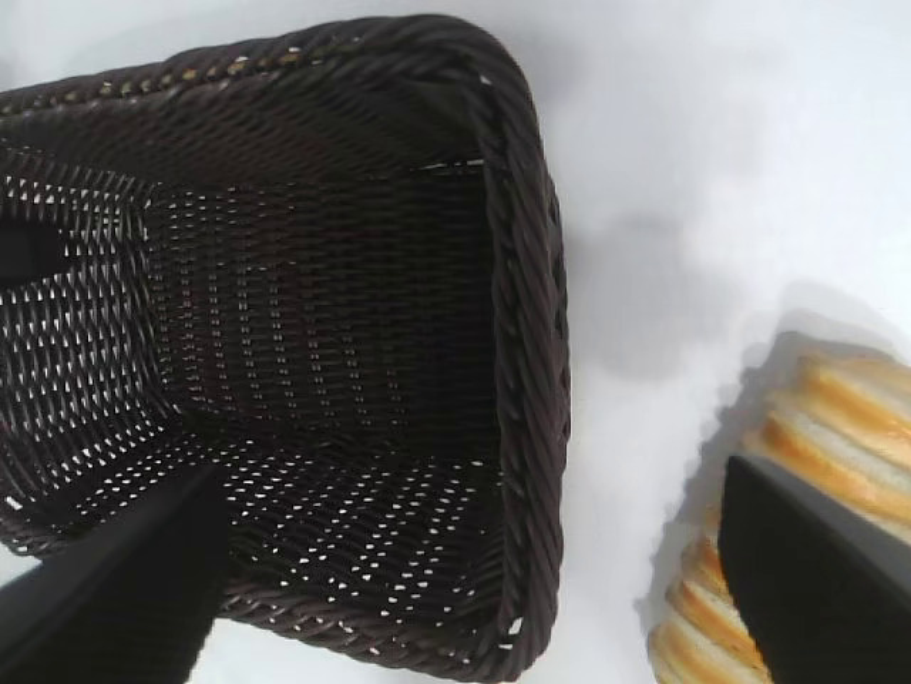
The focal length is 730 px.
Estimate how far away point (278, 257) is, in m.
0.377
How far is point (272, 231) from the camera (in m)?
0.377
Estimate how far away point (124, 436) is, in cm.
37.8
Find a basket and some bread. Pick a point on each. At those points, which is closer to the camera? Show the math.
Basket: at (282, 274), depth ≈ 37.6 cm
Bread: at (836, 428), depth ≈ 25.0 cm
Compare the depths: 25.0 < 37.6
Answer: bread
